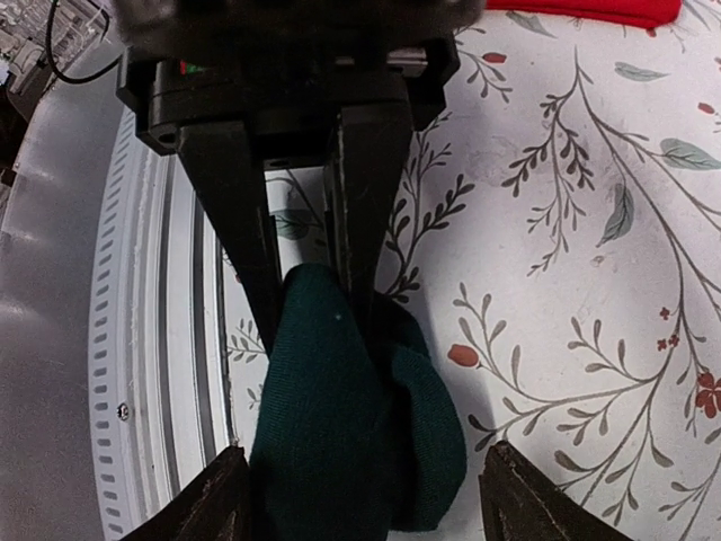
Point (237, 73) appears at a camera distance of 0.09 meters.
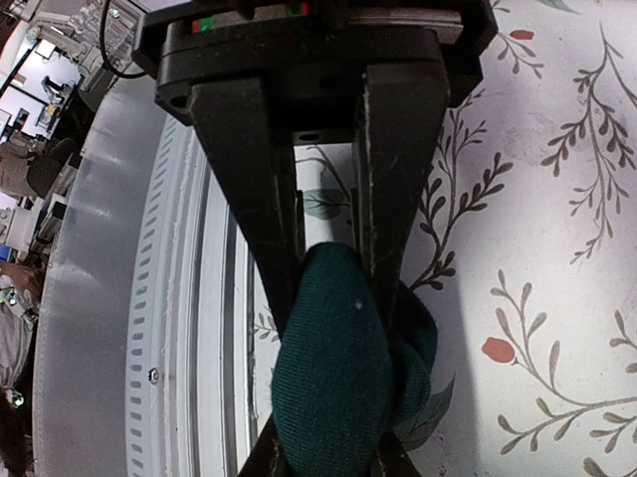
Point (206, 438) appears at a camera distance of 0.14 meters.
